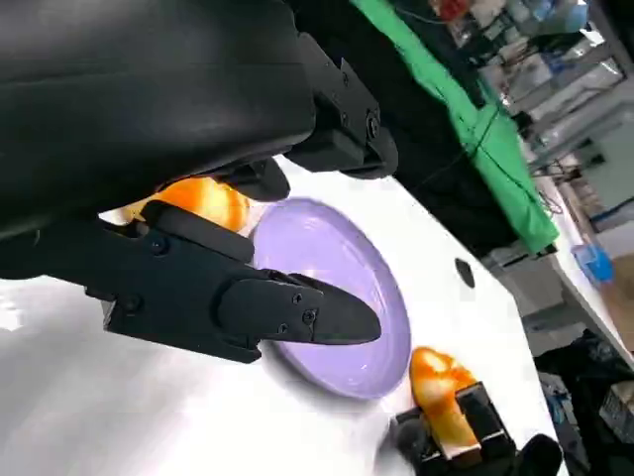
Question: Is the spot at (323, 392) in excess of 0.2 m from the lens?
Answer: yes

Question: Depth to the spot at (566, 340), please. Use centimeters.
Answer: The spot at (566, 340) sits about 143.5 cm away.

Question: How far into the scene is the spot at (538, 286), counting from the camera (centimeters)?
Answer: The camera is 110.0 cm from the spot at (538, 286).

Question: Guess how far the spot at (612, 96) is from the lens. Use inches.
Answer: I'd estimate 51.6 in.

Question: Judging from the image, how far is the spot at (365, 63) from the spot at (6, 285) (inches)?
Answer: 28.8 in or so.

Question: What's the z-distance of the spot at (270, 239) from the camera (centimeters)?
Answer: 34.8 cm or so.

